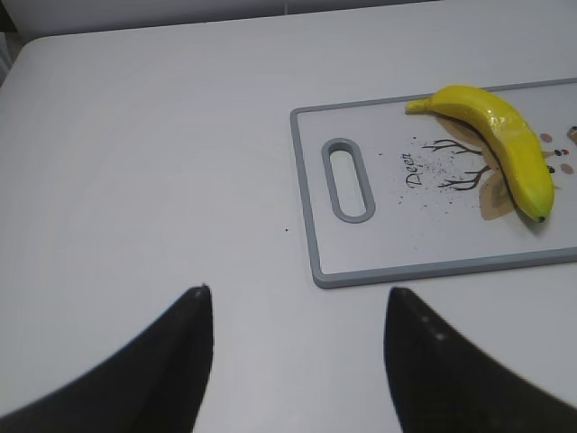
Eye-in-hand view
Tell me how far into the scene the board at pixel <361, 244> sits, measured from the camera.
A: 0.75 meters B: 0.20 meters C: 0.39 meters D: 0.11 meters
C
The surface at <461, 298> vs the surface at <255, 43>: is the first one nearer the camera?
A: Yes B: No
A
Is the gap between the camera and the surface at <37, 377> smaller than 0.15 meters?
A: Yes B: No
B
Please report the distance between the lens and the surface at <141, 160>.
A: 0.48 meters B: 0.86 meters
A
